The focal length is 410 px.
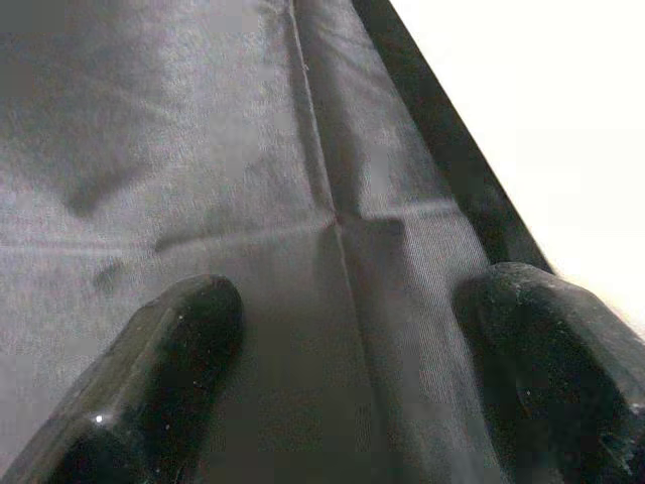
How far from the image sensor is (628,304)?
0.317 feet

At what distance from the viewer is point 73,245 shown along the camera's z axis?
0.11 metres

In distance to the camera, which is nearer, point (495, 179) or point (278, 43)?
point (495, 179)

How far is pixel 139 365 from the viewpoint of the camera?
0.06 meters

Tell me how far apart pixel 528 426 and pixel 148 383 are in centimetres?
7.8

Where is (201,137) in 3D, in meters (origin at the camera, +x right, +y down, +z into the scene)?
(-0.041, -0.035, 0.136)

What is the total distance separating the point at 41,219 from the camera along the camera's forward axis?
0.12 m

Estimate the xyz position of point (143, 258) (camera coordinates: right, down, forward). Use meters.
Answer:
(-0.050, 0.005, 0.114)

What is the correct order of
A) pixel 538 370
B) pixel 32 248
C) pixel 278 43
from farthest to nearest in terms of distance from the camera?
1. pixel 278 43
2. pixel 32 248
3. pixel 538 370

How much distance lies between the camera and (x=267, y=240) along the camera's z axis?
120mm

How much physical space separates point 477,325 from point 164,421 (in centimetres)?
7.2

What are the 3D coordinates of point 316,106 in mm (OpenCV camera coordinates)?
(-3, -48, 146)

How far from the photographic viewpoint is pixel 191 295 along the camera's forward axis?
0.263 feet

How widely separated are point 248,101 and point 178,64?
3.2 cm

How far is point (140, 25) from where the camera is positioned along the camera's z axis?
0.16 meters

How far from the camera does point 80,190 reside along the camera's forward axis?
0.12m

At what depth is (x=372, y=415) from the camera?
0.09 meters

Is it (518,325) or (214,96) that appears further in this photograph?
(214,96)

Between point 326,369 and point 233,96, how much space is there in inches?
3.99

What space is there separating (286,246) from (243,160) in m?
0.03

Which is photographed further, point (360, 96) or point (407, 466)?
point (360, 96)

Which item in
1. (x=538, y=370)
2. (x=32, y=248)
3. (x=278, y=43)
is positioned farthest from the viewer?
(x=278, y=43)

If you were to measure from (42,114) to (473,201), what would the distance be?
0.14m
